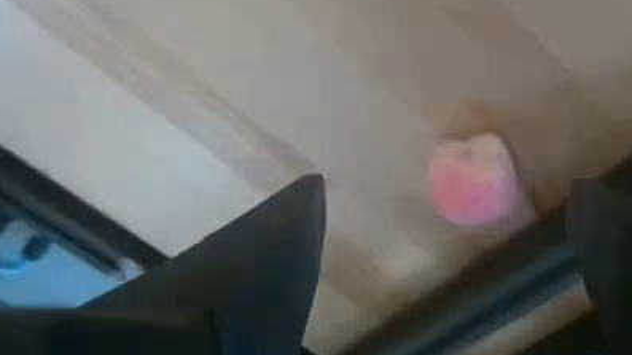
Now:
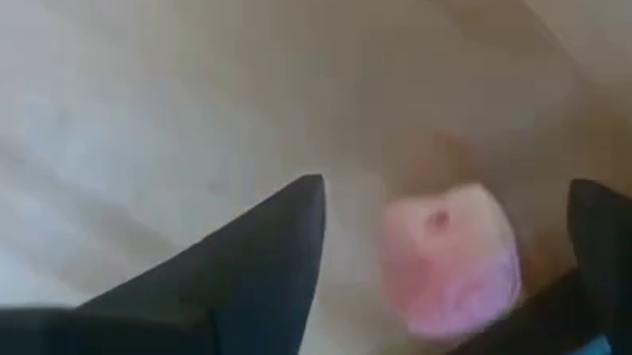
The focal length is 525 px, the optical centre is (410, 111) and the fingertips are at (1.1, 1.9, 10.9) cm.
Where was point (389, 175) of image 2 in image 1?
[435, 126]
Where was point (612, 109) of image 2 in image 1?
[585, 92]
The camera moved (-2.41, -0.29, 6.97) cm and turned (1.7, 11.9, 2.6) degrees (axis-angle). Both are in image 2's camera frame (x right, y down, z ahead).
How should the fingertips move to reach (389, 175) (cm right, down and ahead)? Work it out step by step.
Same point in image 1: (435, 126)
Lens distortion: small
With the camera's turn undone = (435, 126) rotated by (-1.7, -11.9, -2.6) degrees = (326, 143)
Shift in x = 326 - 389 = -63 px
Pixels from centre = 326 - 410 = -84 px
Depth = (focal length * move right - pixels from centre * move ahead) / shift = (525 * (-2.41) - (-84) * 6.97) / (-63) = (-1265.25 - (-585.48)) / (-63) = -679.77 / (-63) = 10.8 cm
Right of the camera = (x - centre x) * depth / focal length = (389 - 410) * 10.8 / 525 = -0.4 cm
Down from the camera = (y - centre y) * depth / focal length = (175 - 111) * 10.8 / 525 = 1.3 cm
From the fingertips = (right, down, depth) - fingertips = (-0.4, 1.3, 10.8) - (1.1, 1.9, 10.9) = (-1.5, -0.6, -0.1) cm
If I closed now, would that point be between the fingertips? yes
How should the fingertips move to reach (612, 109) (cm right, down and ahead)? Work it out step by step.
Same point in image 1: (585, 92)
Lens distortion: small
With the camera's turn undone = (585, 92) rotated by (-1.7, -11.9, -2.6) degrees = (469, 103)
Shift in x = 469 - 612 = -143 px
Pixels from centre = 469 - 410 = 59 px
Depth = (focal length * move right - pixels from centre * move ahead) / shift = (525 * (-2.41) - 59 * 6.97) / (-143) = (-1265.25 - 411.23) / (-143) = -1676.48 / (-143) = 11.7 cm
Right of the camera = (x - centre x) * depth / focal length = (612 - 410) * 11.7 / 525 = 4.5 cm
Down from the camera = (y - centre y) * depth / focal length = (109 - 111) * 11.7 / 525 = 0.0 cm
From the fingertips = (right, down, depth) - fingertips = (4.5, 0.0, 11.7) - (1.1, 1.9, 10.9) = (3.4, -1.9, 0.8) cm
If I closed now, would that point be between the fingertips? maybe
